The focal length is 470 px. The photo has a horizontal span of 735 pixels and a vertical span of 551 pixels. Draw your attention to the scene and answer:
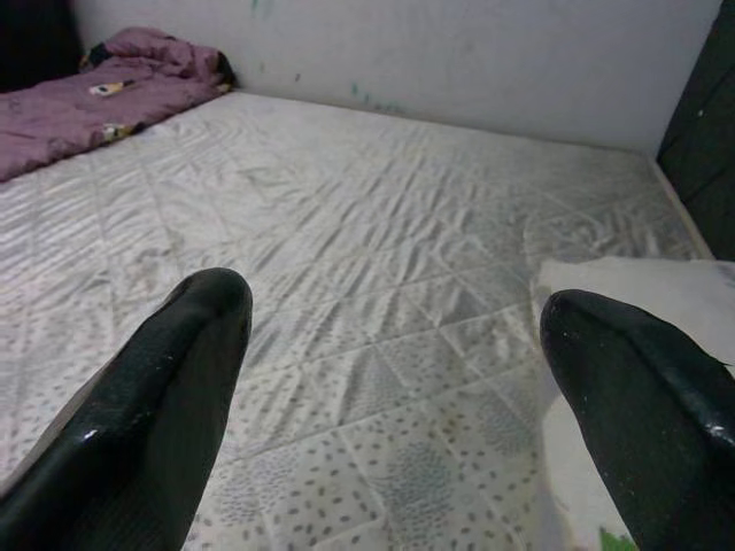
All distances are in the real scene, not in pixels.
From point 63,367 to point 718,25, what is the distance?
139.2 cm

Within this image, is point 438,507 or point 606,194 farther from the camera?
point 606,194

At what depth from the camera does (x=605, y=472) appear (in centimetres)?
8.0

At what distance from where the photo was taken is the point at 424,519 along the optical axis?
42.6 centimetres

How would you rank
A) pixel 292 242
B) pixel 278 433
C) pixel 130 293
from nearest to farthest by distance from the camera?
1. pixel 278 433
2. pixel 130 293
3. pixel 292 242

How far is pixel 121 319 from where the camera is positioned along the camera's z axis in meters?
0.609

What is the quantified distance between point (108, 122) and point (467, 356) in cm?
104.6

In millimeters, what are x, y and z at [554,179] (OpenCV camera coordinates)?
(428, -223, 1076)

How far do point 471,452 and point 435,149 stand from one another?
870mm

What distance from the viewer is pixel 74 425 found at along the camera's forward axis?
0.057 metres

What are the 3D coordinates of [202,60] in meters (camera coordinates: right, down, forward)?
(-0.503, -0.649, 1.393)

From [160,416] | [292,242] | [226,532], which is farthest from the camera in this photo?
[292,242]

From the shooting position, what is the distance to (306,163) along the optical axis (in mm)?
1061

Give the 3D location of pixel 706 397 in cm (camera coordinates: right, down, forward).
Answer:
(4.4, 1.6, 6.0)

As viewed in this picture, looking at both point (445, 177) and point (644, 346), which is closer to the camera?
point (644, 346)

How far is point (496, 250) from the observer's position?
31.95 inches

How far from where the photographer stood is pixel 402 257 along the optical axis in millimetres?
773

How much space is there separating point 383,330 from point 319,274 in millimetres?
150

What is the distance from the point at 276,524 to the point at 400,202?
65.6cm

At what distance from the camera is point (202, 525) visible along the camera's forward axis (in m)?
0.405

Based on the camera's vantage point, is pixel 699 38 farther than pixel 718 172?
Yes

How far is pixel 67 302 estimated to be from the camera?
24.83 inches

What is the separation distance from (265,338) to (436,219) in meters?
0.433
